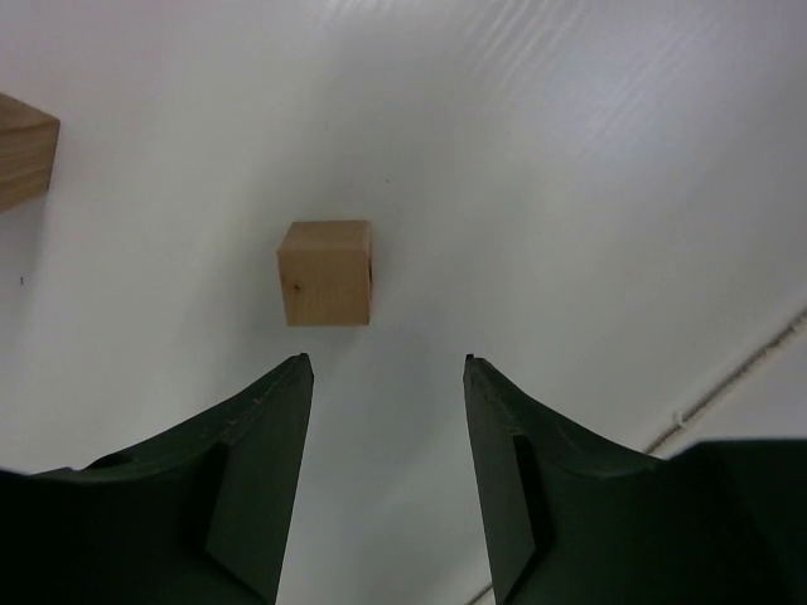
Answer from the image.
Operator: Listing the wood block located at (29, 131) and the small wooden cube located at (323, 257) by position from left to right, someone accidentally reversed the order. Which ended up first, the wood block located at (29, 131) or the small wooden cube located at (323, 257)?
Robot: The small wooden cube
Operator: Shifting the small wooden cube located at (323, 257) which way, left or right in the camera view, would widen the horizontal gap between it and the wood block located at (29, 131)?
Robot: Right
